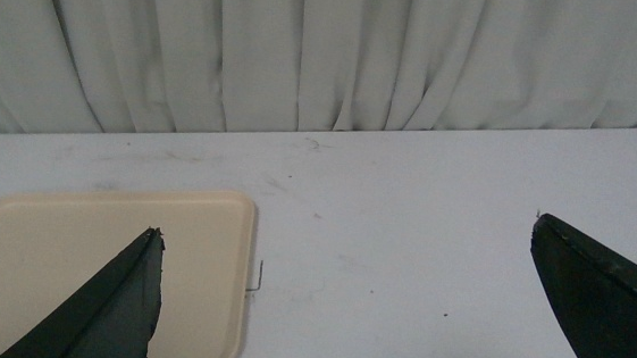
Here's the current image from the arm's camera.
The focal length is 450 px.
the plate @ <65, 250> L/R of the fingertips = left
forward reach from the fingertips to the plate @ <65, 250> (inches) = 9.9
Vertical direction from the tool axis to the plate @ <65, 250> in wrist view = down
